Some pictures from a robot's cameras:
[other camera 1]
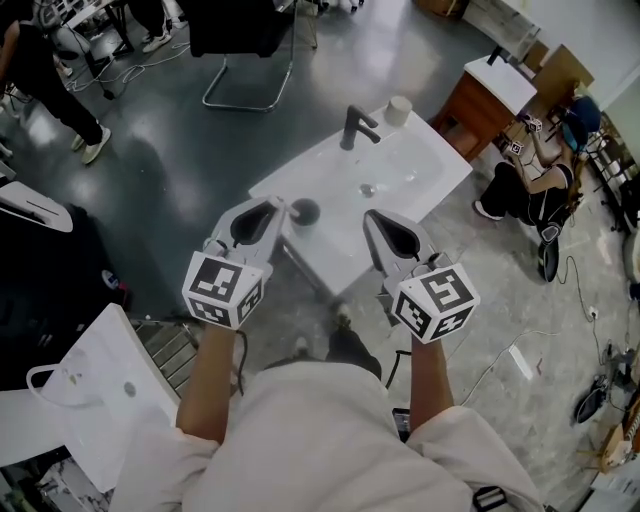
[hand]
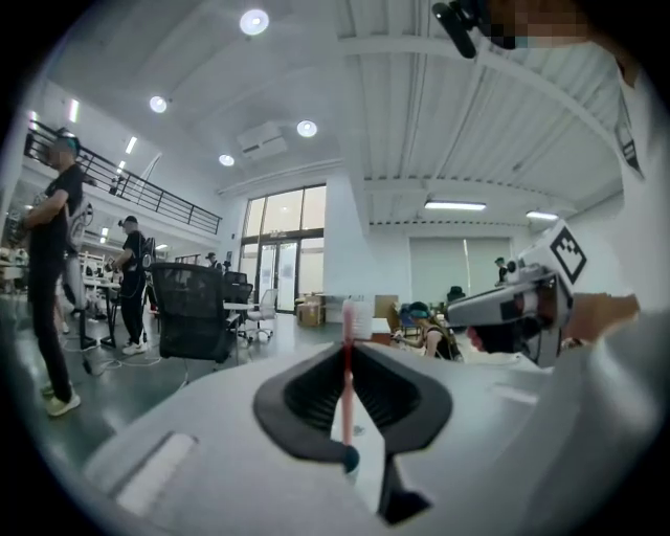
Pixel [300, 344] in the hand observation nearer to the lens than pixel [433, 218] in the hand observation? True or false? True.
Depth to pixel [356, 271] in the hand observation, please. 13.3 ft.
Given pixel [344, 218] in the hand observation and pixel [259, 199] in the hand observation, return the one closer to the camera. Pixel [344, 218] in the hand observation.
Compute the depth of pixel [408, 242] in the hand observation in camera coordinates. 13.2 ft.
